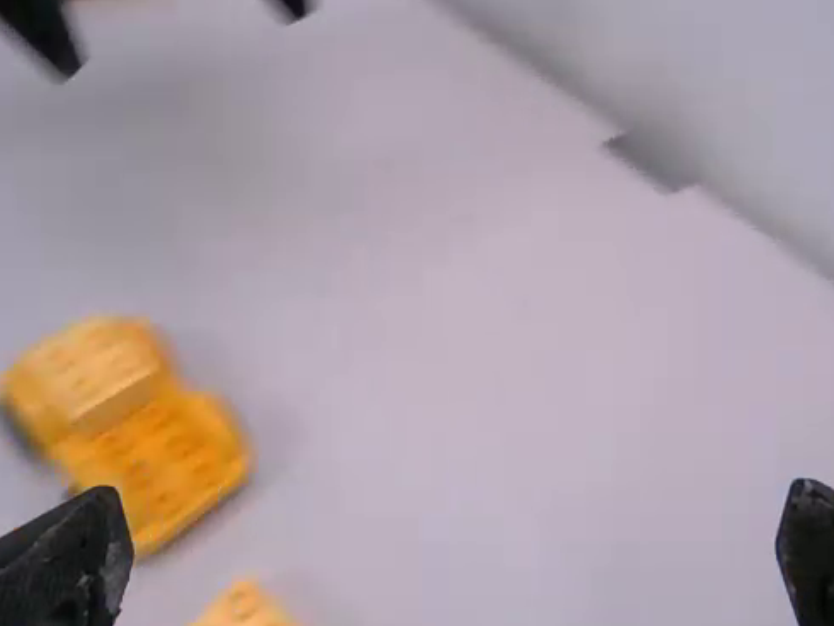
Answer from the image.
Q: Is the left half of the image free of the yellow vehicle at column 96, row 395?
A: no
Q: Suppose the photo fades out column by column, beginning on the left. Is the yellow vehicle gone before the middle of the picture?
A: yes
